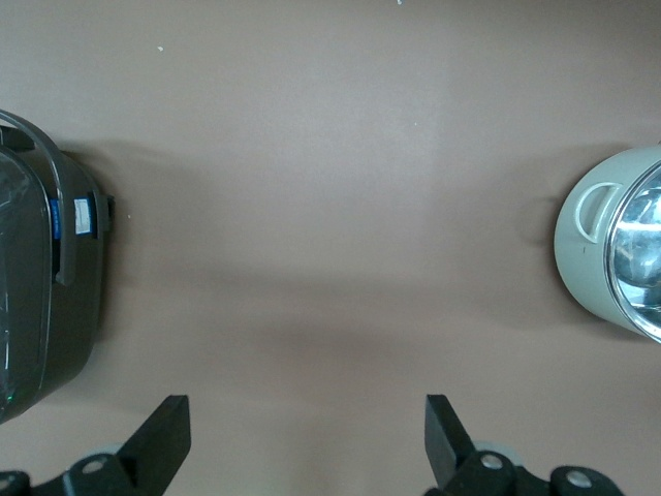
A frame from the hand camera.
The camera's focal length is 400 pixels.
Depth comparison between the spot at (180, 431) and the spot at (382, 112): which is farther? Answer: the spot at (382, 112)
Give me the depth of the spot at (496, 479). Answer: ~9.7 cm
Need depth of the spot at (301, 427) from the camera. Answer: ~63.2 cm
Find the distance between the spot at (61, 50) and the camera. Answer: ~56.5 cm
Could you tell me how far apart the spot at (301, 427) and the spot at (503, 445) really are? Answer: ~31.9 cm
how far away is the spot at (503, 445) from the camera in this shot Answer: ~62.3 cm
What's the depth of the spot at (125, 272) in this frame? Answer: ~60.8 cm
